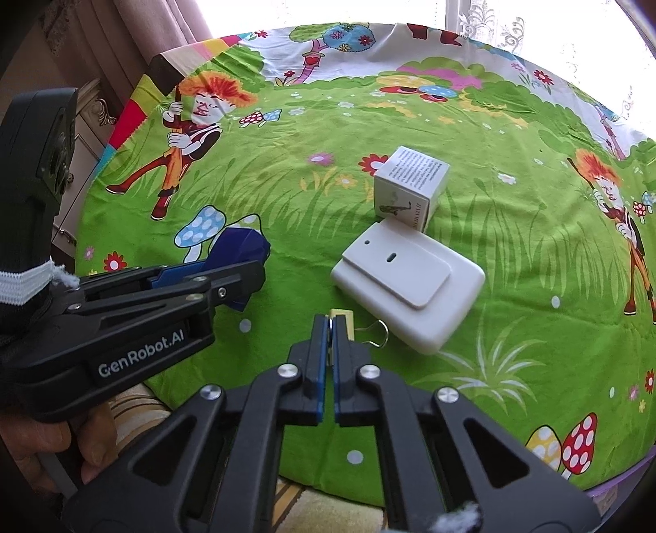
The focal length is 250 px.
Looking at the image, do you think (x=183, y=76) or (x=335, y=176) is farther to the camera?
(x=183, y=76)

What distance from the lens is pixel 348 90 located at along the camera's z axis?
300 millimetres

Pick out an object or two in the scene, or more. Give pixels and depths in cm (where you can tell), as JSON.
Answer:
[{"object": "yellow binder clip", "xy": [350, 331]}, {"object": "small white printed box", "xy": [410, 184], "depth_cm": 14.7}, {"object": "cabinet", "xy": [88, 135]}, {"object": "flat white case", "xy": [410, 287], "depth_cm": 13.3}, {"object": "block", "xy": [242, 246], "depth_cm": 14.3}]

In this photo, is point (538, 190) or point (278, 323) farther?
point (538, 190)

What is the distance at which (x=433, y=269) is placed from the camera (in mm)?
136

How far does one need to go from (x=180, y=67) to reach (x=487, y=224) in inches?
17.87

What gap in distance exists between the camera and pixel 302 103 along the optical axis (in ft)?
0.957

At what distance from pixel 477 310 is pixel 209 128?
1.228 feet

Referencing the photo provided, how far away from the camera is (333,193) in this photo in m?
0.205

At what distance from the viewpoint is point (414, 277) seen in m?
0.136

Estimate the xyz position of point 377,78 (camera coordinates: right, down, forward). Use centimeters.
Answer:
(7.0, -27.0, 31.3)

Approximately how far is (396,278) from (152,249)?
22.2 centimetres

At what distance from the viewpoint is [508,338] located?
5.14 inches

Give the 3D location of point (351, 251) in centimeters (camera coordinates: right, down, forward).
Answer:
(1.2, -0.2, 16.0)

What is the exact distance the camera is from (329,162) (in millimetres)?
224

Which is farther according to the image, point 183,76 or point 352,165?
point 183,76

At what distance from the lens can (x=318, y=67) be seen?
0.351m
